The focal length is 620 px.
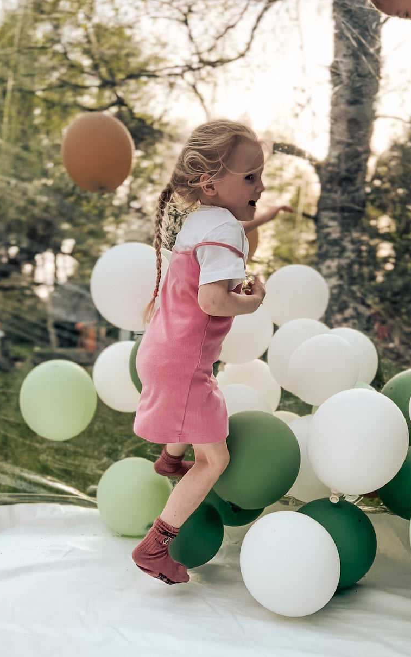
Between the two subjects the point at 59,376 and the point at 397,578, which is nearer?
the point at 397,578

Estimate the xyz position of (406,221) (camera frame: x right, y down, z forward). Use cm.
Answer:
(119, -63, 370)

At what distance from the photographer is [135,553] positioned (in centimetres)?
157

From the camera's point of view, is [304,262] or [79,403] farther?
[304,262]

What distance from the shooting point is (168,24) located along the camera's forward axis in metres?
3.86

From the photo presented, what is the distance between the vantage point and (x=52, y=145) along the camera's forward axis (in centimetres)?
442

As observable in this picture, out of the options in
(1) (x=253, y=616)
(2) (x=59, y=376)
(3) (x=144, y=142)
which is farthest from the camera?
(3) (x=144, y=142)

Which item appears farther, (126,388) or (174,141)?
(174,141)

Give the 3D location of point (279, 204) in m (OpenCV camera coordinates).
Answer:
(0.46, -0.78, 3.91)

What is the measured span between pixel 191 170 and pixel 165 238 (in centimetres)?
24

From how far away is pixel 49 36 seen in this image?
13.5ft

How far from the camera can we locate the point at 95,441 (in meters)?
3.15

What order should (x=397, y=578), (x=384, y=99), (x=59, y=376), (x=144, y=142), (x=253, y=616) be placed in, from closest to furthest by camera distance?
(x=253, y=616)
(x=397, y=578)
(x=59, y=376)
(x=384, y=99)
(x=144, y=142)

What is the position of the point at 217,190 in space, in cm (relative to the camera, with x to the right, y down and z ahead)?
(3, -35, 159)

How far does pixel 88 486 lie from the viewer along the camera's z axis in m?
2.61

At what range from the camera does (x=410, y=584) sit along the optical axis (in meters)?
1.72

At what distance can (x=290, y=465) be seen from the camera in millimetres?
1592

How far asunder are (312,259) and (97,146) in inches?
60.2

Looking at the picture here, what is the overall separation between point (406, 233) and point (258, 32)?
4.80 feet

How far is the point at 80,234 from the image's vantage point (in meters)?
4.40

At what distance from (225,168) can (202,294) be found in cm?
34

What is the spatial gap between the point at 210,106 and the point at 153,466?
2.63 meters

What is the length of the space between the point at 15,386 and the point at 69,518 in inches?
70.6
